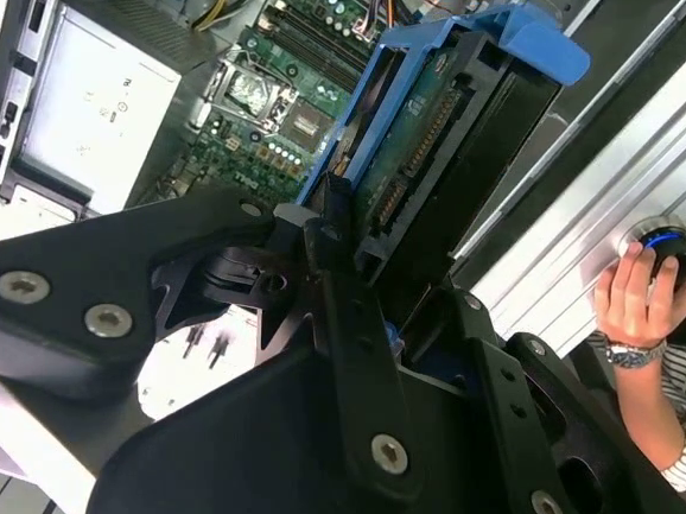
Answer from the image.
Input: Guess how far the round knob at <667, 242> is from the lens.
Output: About 50.1 cm.
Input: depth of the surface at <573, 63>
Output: About 10.3 cm.
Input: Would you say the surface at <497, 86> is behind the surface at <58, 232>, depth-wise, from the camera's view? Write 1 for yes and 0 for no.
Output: 1
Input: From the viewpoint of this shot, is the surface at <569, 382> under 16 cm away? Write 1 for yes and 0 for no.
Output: 1
